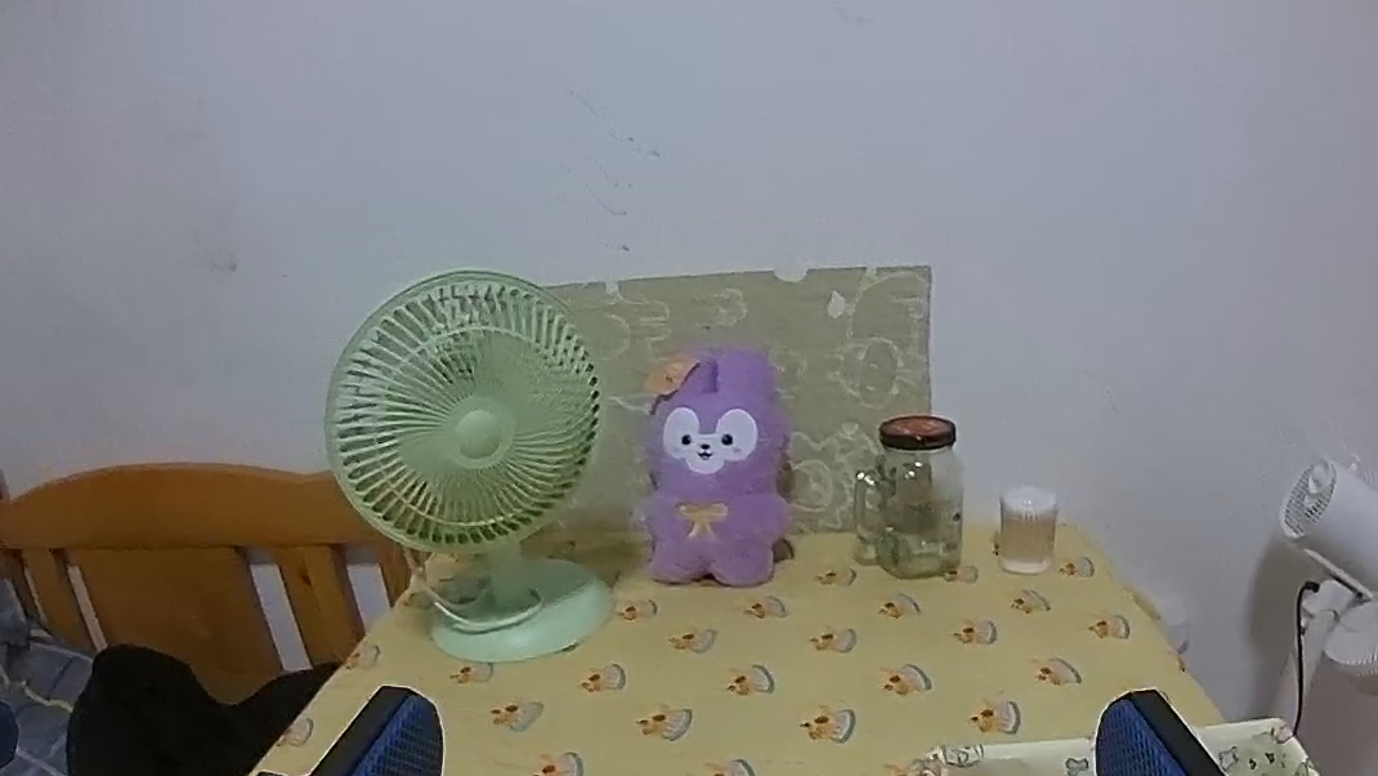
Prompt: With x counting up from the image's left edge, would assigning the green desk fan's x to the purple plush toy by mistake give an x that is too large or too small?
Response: too small

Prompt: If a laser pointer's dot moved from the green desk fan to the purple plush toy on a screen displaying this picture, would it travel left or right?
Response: right

